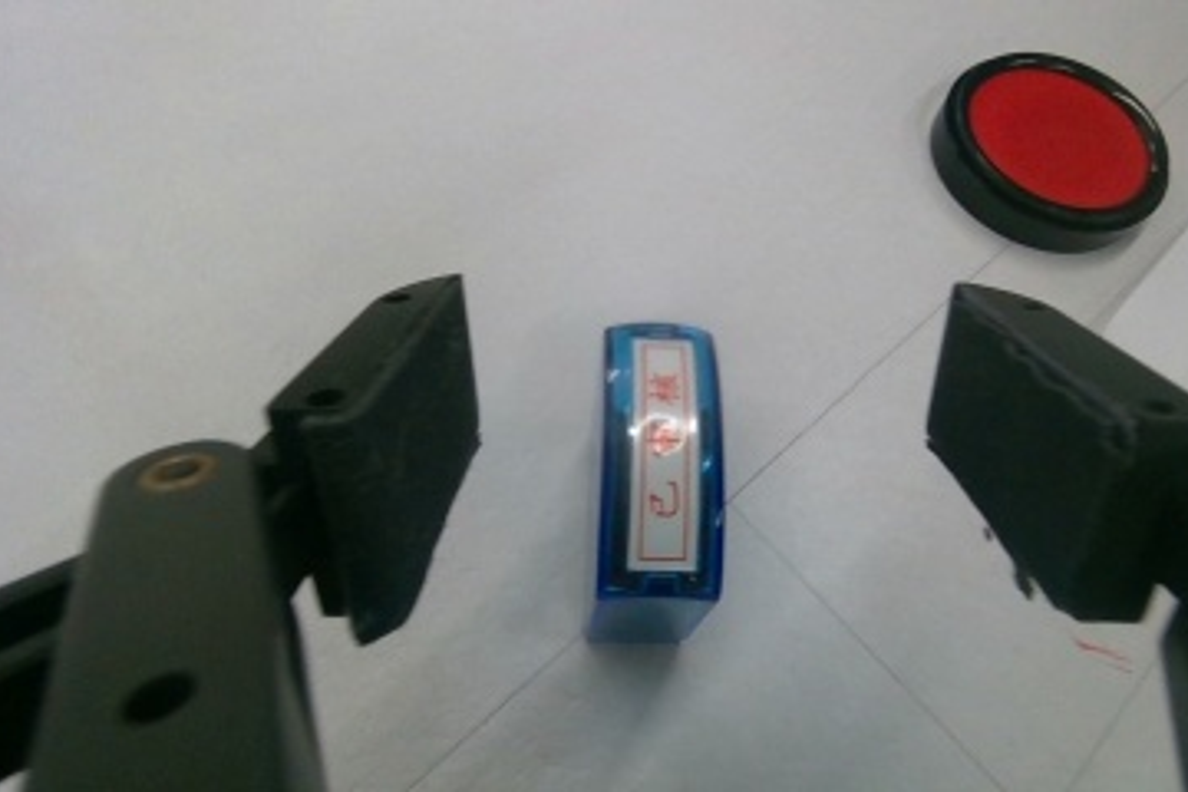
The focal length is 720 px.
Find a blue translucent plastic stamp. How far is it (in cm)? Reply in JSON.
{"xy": [664, 447], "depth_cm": 11.1}
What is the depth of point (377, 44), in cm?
21.7
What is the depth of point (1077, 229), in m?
0.199
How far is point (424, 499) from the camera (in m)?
0.090
